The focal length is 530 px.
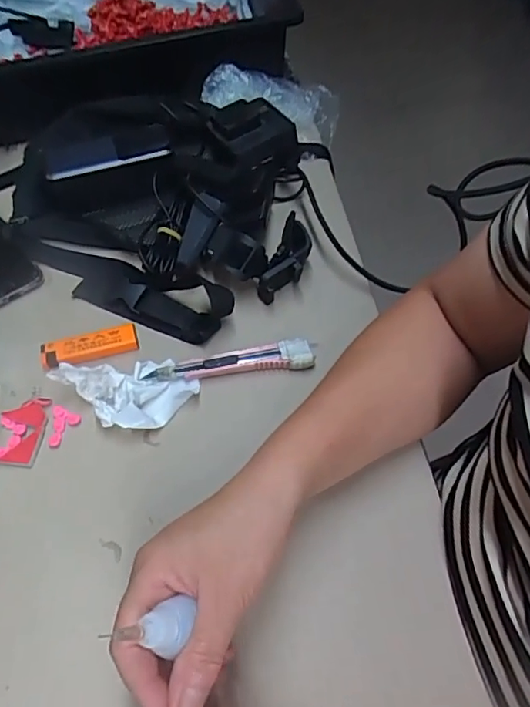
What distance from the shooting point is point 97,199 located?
536mm

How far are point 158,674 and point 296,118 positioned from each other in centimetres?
55.8

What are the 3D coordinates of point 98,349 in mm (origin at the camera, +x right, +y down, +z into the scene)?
(-140, -3, 433)

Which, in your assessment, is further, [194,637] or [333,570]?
[333,570]

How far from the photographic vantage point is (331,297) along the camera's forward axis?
0.482 m

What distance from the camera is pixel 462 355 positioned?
36.4 centimetres

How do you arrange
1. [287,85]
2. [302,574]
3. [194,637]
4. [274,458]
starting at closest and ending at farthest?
[194,637]
[274,458]
[302,574]
[287,85]

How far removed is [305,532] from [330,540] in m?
0.018

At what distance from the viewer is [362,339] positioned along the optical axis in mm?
388

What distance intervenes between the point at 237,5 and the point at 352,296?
0.499 m

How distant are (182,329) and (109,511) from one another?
161 millimetres

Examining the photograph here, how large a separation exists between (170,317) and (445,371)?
22.8cm

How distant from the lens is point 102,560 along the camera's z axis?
0.346 metres

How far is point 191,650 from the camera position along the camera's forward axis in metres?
0.247

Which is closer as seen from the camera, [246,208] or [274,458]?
[274,458]

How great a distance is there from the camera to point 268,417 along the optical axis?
416 mm

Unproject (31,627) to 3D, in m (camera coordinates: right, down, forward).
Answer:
(-0.146, 0.172, 0.317)

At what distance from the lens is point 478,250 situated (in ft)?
1.118

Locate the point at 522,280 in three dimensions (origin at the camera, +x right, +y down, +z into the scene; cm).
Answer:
(13.7, -3.9, 29.1)

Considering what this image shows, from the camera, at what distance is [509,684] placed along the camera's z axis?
29.8cm

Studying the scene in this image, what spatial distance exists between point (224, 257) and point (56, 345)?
162 mm

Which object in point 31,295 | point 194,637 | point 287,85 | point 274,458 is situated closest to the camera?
point 194,637

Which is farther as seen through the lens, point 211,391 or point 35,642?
point 211,391
